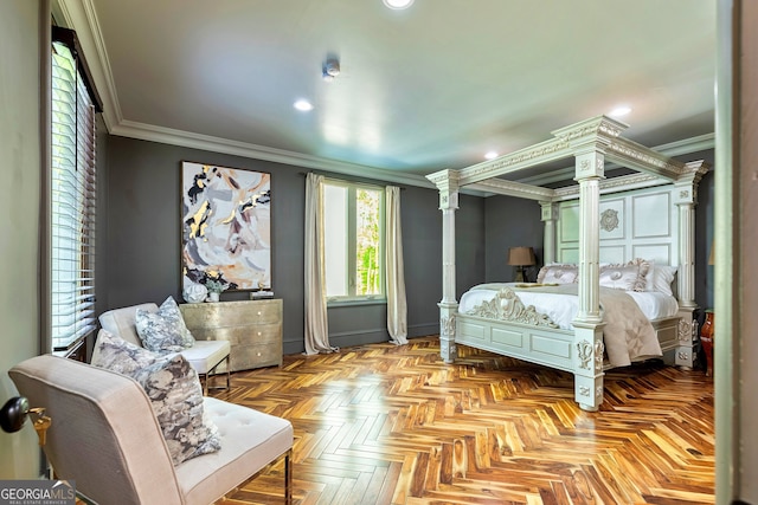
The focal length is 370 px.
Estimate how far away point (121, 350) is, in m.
1.423
